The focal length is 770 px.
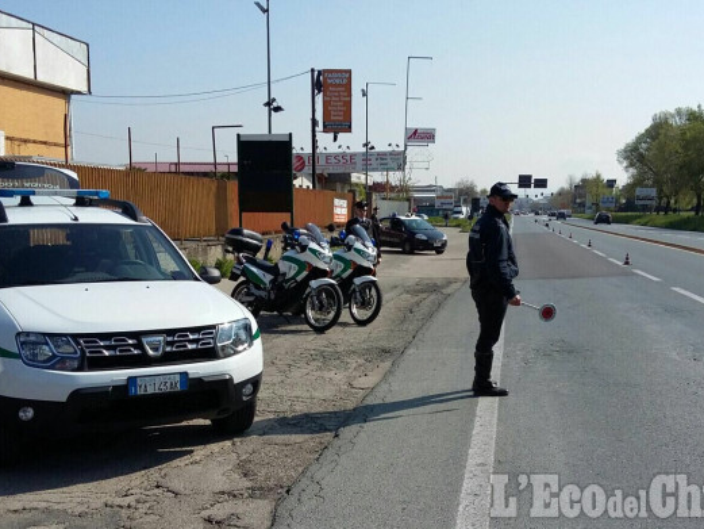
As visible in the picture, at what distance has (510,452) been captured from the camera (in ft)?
17.2

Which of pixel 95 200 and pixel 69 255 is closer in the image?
pixel 69 255

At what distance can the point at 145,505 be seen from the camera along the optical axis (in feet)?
14.8

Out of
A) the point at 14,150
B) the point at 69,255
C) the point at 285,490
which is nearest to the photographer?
the point at 285,490

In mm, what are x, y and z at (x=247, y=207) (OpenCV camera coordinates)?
(-2707, -1478, 20222)

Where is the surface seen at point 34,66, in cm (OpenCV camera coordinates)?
(-1472, -915, 3629)

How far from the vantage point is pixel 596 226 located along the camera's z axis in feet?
249

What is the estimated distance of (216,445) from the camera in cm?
567

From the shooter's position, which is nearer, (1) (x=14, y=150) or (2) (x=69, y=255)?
(2) (x=69, y=255)

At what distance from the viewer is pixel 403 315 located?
12708 millimetres

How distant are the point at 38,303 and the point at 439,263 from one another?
20984 millimetres

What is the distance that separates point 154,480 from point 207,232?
16.7 meters

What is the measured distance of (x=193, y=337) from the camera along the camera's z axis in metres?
5.17

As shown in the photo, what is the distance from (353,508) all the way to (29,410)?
2.08 m

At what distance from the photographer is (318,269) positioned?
11.0m

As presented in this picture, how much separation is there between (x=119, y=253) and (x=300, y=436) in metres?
2.12

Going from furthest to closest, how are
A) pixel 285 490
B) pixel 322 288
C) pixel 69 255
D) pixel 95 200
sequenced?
1. pixel 322 288
2. pixel 95 200
3. pixel 69 255
4. pixel 285 490

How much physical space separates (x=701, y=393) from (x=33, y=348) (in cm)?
547

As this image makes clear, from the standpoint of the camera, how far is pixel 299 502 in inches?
177

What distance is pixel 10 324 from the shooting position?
4.92 metres

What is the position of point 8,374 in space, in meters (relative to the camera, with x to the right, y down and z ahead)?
(-2.10, 0.67, 4.80)

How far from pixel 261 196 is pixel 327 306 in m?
9.82

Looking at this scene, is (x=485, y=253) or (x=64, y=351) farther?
(x=485, y=253)
